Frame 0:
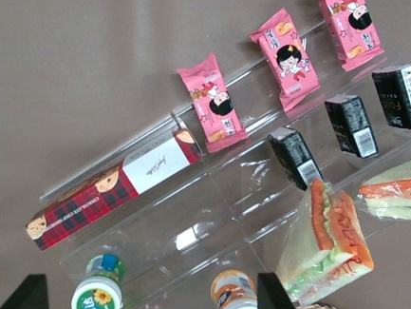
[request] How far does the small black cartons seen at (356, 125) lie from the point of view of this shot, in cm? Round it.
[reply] 43 centimeters.
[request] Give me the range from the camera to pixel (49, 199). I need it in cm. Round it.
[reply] 54 centimeters.
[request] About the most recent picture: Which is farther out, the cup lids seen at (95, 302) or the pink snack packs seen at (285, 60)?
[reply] The pink snack packs.
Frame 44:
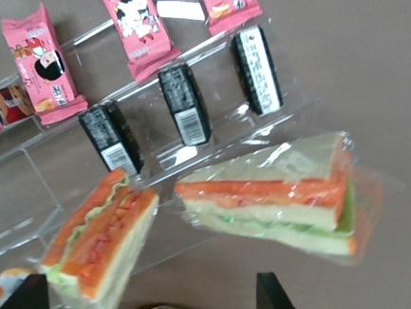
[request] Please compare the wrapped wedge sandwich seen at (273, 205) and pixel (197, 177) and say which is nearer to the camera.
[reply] The wrapped wedge sandwich seen at (273, 205).
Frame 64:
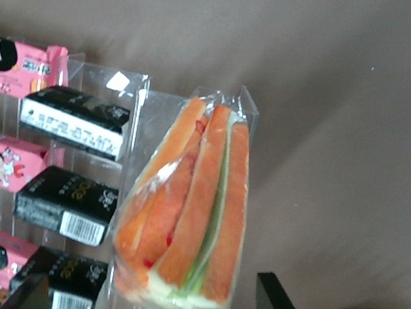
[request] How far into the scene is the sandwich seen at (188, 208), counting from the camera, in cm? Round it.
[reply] 16 centimeters.
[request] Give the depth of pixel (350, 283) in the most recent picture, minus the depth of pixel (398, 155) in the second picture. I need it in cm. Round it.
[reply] -7 centimeters.
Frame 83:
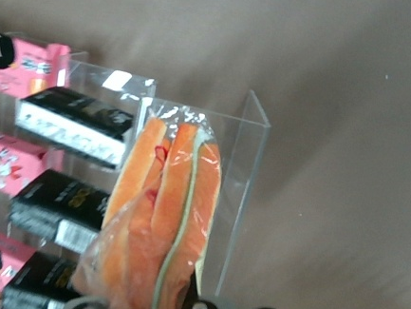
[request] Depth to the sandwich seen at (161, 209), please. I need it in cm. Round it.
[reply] 14 centimeters.
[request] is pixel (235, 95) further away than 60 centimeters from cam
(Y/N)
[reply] N.
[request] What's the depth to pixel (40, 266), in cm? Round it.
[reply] 30 centimeters.
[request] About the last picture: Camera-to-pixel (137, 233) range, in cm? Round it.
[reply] 13 centimeters.
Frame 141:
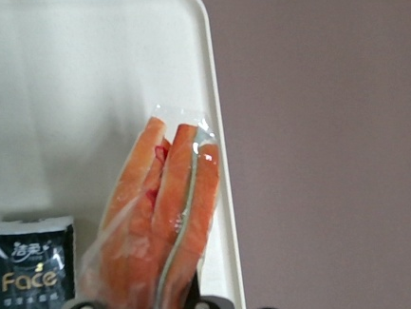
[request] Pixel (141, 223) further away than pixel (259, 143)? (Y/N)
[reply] N.
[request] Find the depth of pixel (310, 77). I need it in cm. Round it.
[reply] 32 centimeters.
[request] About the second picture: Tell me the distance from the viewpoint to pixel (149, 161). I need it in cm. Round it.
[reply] 47 centimeters.
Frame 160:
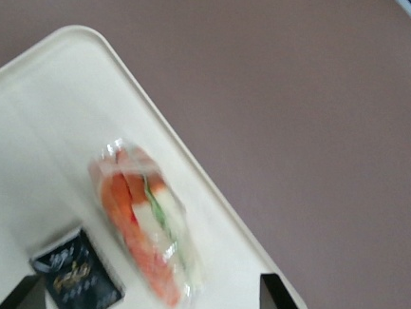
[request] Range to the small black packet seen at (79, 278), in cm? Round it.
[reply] 30 centimeters.
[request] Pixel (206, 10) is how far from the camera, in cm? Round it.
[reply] 38 centimeters.
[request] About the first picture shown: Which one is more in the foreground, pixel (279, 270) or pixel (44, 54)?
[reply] Pixel (279, 270).
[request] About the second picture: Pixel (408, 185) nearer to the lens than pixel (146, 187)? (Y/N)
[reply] N.
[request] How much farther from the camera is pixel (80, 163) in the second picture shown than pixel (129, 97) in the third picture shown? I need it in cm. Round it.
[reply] 10 centimeters.
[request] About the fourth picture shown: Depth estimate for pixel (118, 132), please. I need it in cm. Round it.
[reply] 23 centimeters.
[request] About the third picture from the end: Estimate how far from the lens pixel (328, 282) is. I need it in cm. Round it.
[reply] 41 centimeters.
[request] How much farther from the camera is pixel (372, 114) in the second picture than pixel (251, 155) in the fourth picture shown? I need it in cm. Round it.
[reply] 11 centimeters.
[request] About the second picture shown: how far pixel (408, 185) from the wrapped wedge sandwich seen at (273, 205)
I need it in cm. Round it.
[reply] 33 centimeters.
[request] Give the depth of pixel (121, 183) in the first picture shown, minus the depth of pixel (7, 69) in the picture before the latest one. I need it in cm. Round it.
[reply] 20 centimeters.
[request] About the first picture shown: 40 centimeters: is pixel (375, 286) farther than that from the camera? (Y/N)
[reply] Y.
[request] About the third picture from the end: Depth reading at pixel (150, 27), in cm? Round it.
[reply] 34 centimeters.
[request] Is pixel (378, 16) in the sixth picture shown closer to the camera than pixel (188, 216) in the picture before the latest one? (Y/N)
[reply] N.
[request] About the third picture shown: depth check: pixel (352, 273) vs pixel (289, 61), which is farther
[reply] Pixel (352, 273).
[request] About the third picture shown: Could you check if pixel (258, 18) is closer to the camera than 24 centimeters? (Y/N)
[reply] N.
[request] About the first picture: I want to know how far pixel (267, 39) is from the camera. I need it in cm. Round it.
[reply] 48 centimeters.
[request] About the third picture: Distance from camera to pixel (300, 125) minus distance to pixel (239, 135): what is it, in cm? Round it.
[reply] 17 centimeters.
